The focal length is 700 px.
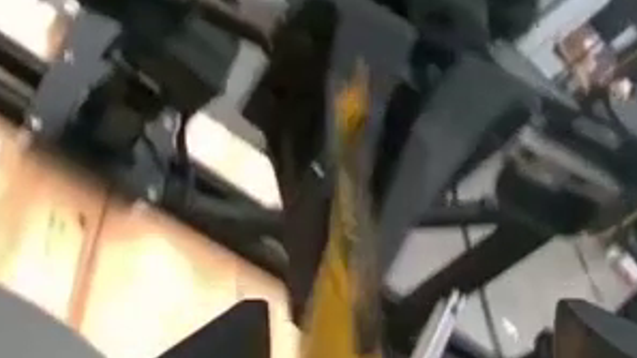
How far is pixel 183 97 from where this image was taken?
559 mm

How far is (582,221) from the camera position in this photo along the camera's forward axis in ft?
0.779

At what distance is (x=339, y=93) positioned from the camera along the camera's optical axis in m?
0.171

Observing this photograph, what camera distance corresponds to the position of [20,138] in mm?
561

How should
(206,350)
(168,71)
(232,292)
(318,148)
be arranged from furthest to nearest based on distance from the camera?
1. (232,292)
2. (168,71)
3. (318,148)
4. (206,350)

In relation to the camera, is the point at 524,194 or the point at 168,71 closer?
the point at 524,194

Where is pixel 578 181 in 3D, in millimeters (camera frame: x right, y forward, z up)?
(86, 225, -1)

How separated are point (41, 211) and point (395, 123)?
1.336 ft

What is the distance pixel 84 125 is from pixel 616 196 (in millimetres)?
456

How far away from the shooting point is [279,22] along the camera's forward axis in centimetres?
19.0

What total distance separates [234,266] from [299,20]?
1.635 ft

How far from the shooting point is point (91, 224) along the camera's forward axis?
1.830 feet

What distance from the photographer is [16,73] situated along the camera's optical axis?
58.8cm

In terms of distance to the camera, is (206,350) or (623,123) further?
(623,123)

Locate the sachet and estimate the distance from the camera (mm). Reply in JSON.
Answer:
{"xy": [346, 271], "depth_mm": 127}

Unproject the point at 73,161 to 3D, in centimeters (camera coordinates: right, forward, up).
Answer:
(-20.0, 58.2, 1.3)

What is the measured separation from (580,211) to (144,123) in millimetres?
423

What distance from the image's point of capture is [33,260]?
1.623 ft
